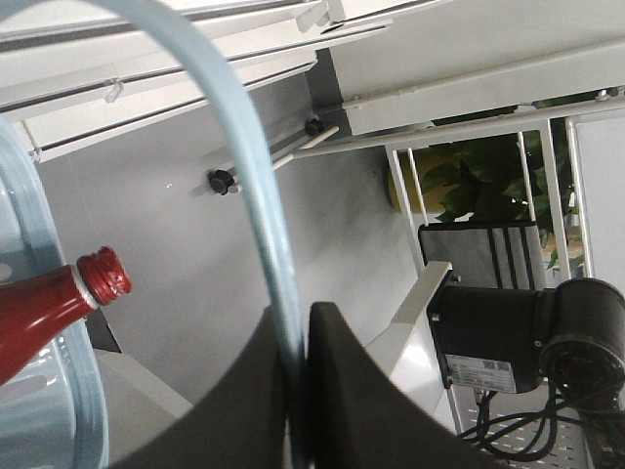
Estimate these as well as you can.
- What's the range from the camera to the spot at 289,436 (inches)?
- It's 3.8 inches away.
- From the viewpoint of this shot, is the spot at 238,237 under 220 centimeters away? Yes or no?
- Yes.
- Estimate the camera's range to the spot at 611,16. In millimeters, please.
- Roughly 1155 millimeters.
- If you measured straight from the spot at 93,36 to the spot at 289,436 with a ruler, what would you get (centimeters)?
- approx 22.7 centimeters
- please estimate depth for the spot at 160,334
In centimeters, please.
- The spot at 160,334 sits about 110.5 centimeters away.
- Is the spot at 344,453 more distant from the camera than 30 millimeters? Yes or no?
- Yes.
